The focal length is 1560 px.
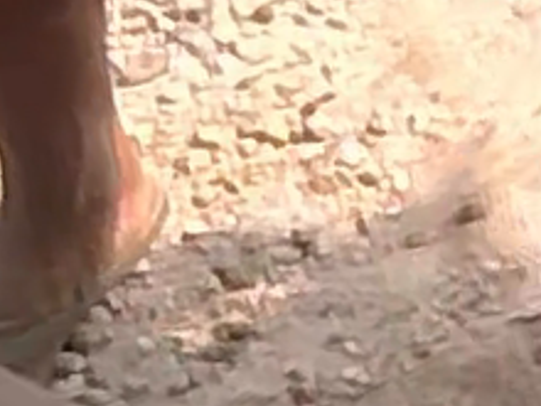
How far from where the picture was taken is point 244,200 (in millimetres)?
1056

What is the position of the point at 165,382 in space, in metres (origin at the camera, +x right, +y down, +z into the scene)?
(-0.063, 0.109, 0.968)

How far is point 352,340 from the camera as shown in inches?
38.27

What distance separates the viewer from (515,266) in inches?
39.14

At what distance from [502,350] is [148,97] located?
31.8 cm

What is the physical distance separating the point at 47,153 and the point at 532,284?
0.32 metres

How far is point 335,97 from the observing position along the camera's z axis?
1108mm

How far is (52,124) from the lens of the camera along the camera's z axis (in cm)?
87.4

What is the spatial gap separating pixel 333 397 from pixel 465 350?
0.288 feet

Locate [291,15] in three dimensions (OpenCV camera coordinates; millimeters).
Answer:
(16, -139, 1162)

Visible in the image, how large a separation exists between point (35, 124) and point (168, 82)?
254 millimetres

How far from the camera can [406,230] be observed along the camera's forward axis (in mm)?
1026

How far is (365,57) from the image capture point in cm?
113.7

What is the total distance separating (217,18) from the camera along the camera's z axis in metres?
1.16

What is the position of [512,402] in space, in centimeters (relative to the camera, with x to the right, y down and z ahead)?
(14.6, 12.0, 93.4)

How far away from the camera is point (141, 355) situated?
983mm
